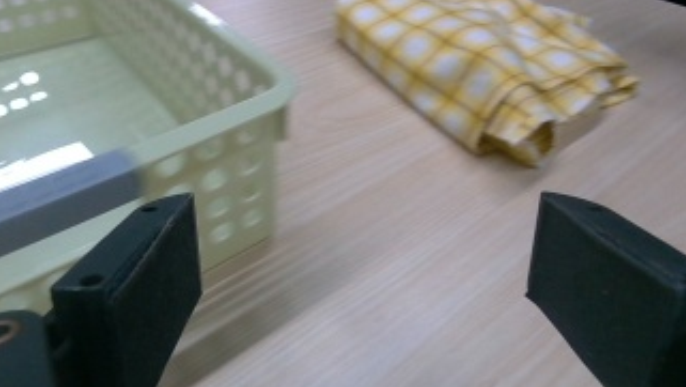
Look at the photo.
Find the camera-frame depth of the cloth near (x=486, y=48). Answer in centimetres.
28.3 centimetres
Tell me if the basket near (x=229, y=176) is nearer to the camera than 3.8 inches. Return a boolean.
false
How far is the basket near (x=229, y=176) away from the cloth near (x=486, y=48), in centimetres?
18.8 centimetres
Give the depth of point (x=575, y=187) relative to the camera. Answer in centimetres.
26.1 centimetres
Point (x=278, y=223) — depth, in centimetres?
22.9 centimetres
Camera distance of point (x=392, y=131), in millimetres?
291 millimetres
